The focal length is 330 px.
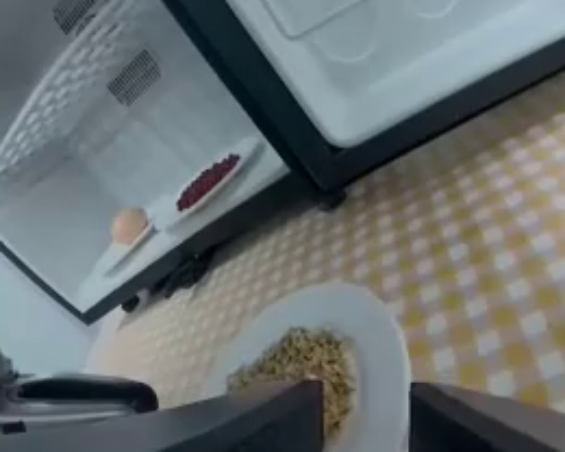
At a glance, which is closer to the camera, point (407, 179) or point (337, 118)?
point (337, 118)

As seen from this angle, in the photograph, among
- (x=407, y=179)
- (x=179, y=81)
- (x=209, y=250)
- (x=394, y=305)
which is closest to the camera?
(x=394, y=305)

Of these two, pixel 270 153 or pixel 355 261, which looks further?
pixel 270 153

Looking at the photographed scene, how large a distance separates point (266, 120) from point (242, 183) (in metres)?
0.105

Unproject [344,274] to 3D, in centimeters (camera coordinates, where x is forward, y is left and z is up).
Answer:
(21.7, -4.1, -3.3)

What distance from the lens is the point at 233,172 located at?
0.347 metres

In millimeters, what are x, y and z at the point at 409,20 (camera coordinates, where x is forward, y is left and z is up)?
(172, -73, 128)

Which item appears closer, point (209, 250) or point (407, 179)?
point (407, 179)

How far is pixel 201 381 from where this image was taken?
0.803 ft

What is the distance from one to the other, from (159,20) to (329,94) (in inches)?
14.20

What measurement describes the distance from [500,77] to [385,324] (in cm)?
16.4

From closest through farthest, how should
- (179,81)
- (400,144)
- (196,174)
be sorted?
(400,144) → (179,81) → (196,174)

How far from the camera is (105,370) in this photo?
0.408 meters

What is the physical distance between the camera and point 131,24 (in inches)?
13.38

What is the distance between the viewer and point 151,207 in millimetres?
488

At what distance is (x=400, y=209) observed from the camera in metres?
0.225

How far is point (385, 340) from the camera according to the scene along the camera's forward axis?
150mm

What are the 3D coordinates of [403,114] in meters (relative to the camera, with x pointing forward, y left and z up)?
(0.161, -0.063, 0.061)

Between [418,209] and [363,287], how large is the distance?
0.225 feet

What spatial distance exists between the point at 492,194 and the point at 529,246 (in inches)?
2.02

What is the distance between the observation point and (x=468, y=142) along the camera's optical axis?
0.737 feet

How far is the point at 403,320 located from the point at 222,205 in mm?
221

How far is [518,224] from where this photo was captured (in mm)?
144
